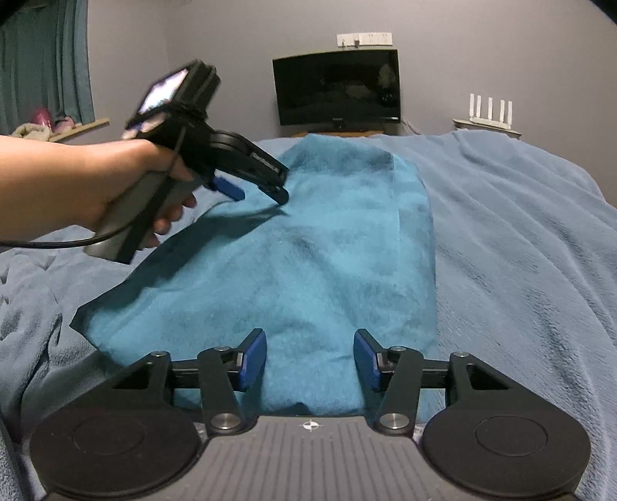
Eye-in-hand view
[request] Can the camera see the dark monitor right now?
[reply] Yes.
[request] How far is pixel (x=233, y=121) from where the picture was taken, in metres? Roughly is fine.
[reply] The range from the camera to pixel (x=233, y=121) is 2.3 m.
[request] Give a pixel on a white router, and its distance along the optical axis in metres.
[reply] (x=491, y=110), 1.6 m
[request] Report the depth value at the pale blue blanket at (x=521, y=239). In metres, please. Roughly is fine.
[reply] The distance from the camera to the pale blue blanket at (x=521, y=239) comes out to 0.4 m.
